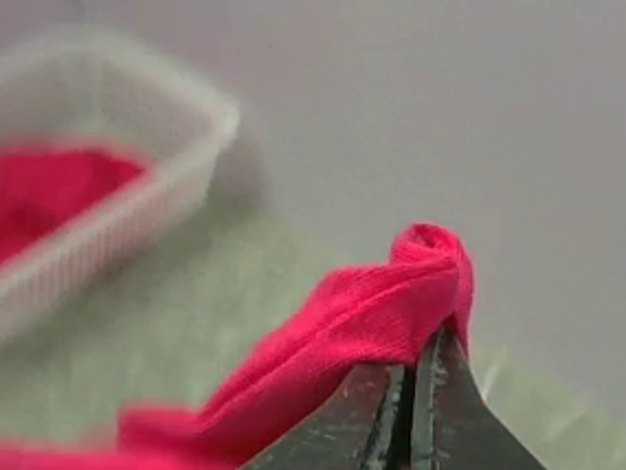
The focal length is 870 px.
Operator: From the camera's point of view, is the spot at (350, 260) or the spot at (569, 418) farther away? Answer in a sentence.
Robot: Checking the spot at (569, 418) against the spot at (350, 260), the farther from the camera turns out to be the spot at (350, 260).
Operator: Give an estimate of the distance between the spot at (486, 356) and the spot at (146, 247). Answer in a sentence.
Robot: The spot at (486, 356) and the spot at (146, 247) are 0.362 m apart.
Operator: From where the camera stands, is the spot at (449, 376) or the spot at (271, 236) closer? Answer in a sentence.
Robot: Depth-wise, of the spot at (449, 376) and the spot at (271, 236), the nearer is the spot at (449, 376).
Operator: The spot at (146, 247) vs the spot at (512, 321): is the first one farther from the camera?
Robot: Yes.
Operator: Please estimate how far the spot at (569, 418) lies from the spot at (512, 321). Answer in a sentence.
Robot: The 3D distance between the spot at (569, 418) and the spot at (512, 321) comes to 0.104 m.
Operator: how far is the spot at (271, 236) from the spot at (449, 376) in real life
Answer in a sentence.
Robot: Going straight from the spot at (449, 376) to the spot at (271, 236) covers 0.842 m.
